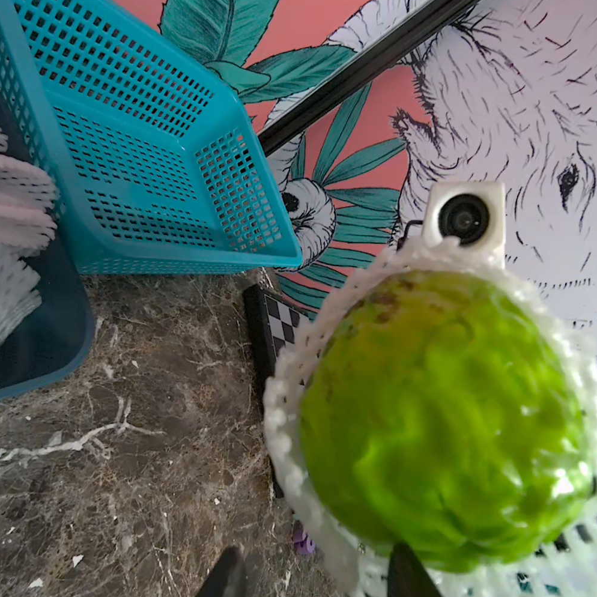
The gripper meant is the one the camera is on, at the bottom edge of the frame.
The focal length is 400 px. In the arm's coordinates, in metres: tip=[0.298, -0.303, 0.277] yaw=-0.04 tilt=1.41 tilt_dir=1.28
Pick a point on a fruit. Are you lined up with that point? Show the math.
Fruit: pixel (446, 445)
Going straight down, the gripper lands at: (314, 564)
Gap right in the picture ~ -0.011 m, ignoring height (the point only appears right of the landing spot because of the viewpoint)
Gap up in the picture ~ 0.010 m
Picture right, in the arm's axes = (cos(yaw), sin(yaw)) = (cos(-0.04), sin(-0.04)) = (0.999, -0.040)
Picture up, in the arm's axes = (-sin(yaw), cos(yaw)) = (0.040, 0.999)
Move = gap right * picture right + gap up * picture up = -0.011 * (0.999, -0.040) + 0.010 * (0.040, 0.999) = (-0.011, 0.010) m
Target = tip + move = (0.298, -0.303) + (-0.011, 0.010) = (0.287, -0.293) m
Distance to move = sqrt((-0.011)**2 + 0.010**2) = 0.015 m
Lined up (within 0.02 m)? 0.015 < 0.02, so yes
